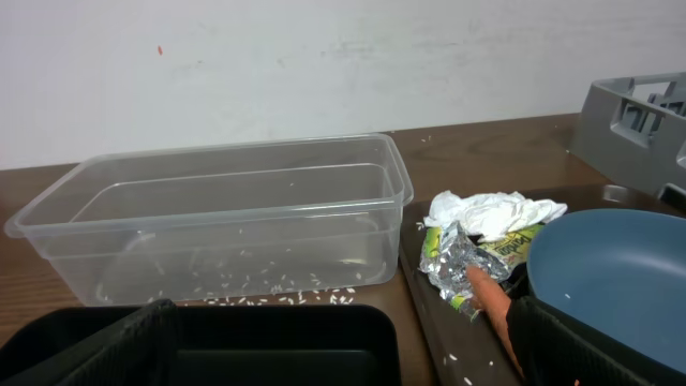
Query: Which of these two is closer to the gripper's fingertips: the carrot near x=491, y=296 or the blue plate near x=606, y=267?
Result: the carrot
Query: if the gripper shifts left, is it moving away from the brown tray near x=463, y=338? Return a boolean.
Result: true
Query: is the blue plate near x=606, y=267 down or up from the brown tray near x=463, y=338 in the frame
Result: up
